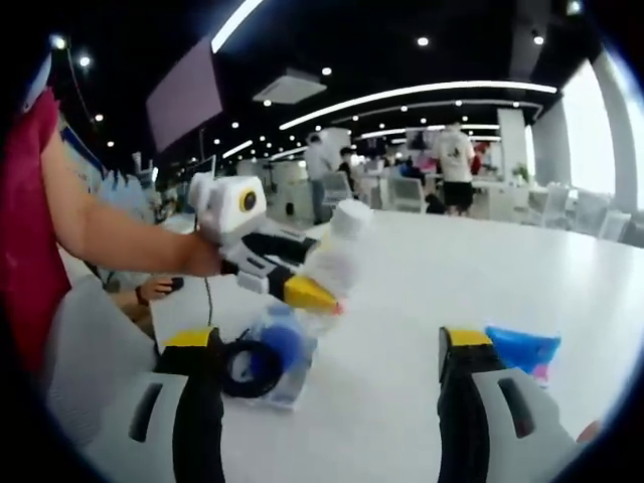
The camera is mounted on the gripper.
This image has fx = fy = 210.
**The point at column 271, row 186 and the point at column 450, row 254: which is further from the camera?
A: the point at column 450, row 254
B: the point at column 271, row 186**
B

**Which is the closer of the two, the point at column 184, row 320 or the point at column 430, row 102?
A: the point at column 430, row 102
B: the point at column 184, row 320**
B

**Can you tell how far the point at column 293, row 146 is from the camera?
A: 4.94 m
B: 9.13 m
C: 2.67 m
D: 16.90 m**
A

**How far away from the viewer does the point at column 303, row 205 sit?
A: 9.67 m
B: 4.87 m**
B

